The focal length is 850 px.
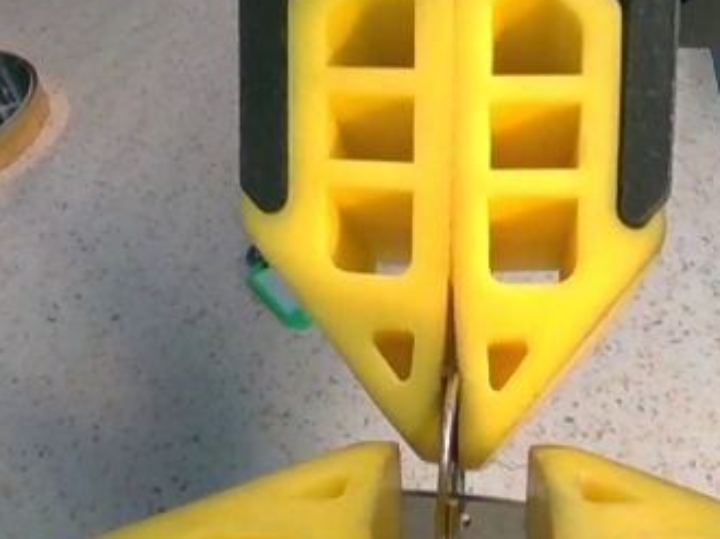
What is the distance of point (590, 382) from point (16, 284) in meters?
0.28

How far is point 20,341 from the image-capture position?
411mm

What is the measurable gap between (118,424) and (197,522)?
30.4 centimetres

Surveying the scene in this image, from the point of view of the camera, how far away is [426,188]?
97 mm

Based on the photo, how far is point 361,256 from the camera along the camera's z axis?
11.2 cm

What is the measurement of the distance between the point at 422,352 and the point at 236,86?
0.47 metres

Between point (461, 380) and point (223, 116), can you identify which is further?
point (223, 116)

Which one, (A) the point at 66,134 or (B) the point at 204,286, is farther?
(A) the point at 66,134

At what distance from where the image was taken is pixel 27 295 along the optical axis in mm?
433

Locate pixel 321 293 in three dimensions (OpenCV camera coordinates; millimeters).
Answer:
(-4, 3, 102)

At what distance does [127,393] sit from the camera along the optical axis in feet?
1.24

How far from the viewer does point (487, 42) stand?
0.310 feet

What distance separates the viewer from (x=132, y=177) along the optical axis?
0.49 meters

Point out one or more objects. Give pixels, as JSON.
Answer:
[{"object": "keyring", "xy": [452, 476]}]

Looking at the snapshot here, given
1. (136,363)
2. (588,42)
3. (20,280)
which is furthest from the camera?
(20,280)

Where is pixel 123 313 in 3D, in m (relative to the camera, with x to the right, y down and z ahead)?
(-0.109, 0.019, 0.412)

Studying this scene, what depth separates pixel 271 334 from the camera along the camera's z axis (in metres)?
0.39

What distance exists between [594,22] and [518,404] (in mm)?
45
